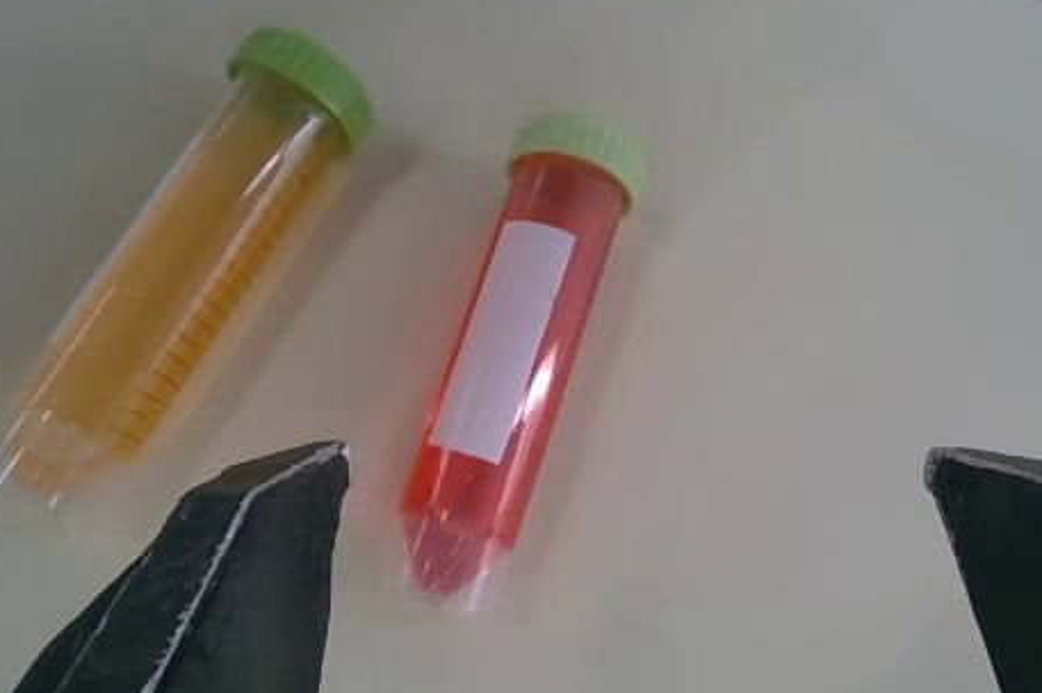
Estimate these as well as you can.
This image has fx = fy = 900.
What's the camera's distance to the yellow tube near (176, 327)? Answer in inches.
7.8 in

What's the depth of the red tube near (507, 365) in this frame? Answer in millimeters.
207 mm

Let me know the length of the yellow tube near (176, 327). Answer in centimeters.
12.0 cm

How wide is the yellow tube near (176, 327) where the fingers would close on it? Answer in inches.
1.3 in

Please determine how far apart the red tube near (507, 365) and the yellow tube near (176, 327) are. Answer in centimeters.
7.4 cm

